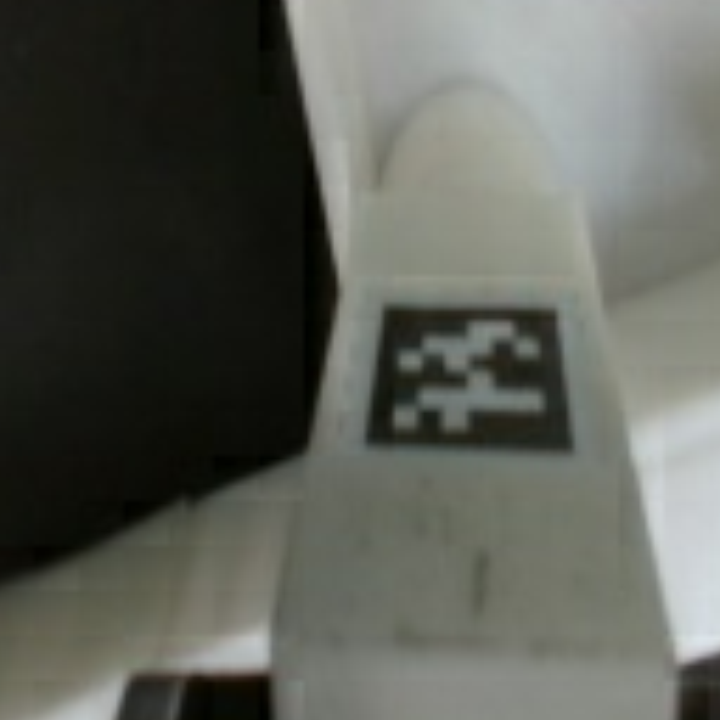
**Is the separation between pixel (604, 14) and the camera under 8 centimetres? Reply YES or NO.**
NO

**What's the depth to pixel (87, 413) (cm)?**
16.9 centimetres

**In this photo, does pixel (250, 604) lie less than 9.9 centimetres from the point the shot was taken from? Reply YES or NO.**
NO

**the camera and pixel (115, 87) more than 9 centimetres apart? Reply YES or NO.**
YES

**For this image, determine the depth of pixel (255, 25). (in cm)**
14.8 centimetres

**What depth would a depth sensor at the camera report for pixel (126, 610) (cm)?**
16.0 centimetres

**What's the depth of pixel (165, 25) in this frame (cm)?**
15.0 centimetres

